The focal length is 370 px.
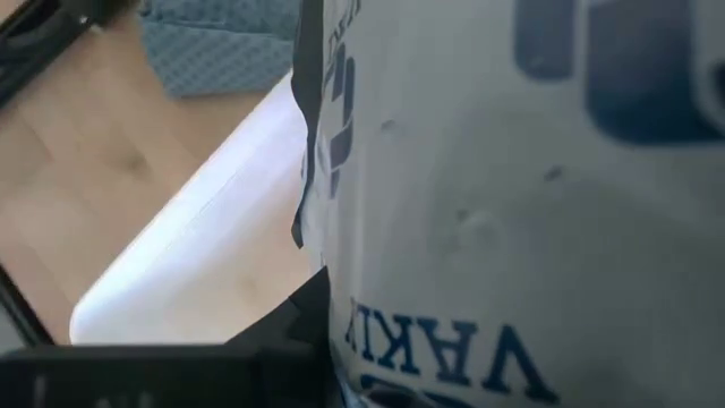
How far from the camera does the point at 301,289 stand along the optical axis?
0.07m

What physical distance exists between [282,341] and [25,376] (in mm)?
30

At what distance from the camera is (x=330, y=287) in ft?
0.25

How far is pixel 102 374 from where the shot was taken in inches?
1.33

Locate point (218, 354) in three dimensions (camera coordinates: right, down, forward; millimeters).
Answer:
(-13, 14, 34)

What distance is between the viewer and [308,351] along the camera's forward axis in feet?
0.19

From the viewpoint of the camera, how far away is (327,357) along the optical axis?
2.85 inches

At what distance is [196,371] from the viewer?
34mm

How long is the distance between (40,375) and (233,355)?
18mm

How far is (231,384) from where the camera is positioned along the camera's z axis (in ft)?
0.11

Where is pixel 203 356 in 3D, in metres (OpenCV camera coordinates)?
(-0.014, 0.014, 0.033)

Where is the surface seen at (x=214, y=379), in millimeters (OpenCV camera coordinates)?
(-14, 17, 34)

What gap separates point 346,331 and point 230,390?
3.7cm

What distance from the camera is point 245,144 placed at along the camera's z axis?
0.28 m

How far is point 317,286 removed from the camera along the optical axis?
0.08 metres
